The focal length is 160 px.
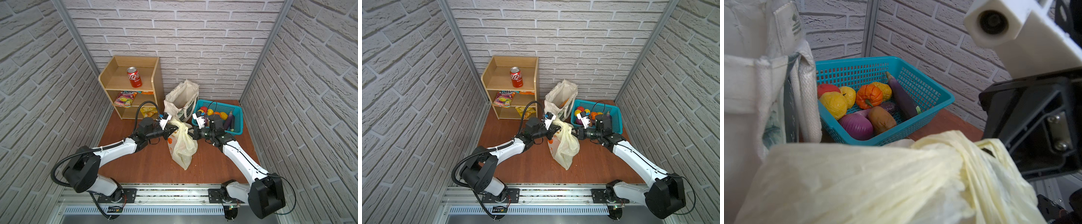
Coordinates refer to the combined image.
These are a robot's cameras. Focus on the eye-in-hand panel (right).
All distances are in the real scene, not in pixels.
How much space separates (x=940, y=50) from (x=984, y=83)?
0.638ft

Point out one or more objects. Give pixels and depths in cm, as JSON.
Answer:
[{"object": "cream canvas tote", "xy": [724, 82], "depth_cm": 9.6}]

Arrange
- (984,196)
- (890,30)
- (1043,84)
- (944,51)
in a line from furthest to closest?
(890,30)
(944,51)
(1043,84)
(984,196)

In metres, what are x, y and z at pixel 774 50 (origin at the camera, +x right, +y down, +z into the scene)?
(-0.145, -0.064, 0.191)

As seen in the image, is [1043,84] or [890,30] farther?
[890,30]

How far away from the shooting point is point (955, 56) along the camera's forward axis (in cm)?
61.1

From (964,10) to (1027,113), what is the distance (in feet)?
1.747

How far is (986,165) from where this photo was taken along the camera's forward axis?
8.0 cm

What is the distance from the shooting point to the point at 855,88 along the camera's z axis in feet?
1.677

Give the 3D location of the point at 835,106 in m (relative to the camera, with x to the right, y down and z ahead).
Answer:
(-0.145, -0.011, 0.358)

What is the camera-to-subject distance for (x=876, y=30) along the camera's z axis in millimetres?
726

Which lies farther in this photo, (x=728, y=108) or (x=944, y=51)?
(x=944, y=51)

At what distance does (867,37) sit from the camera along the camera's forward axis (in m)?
0.729

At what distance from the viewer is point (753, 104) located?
0.106m

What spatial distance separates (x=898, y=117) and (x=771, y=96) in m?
0.411

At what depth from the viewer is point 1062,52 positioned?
122 mm

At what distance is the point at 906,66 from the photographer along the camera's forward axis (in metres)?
0.577

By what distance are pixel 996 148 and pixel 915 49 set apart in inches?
25.01
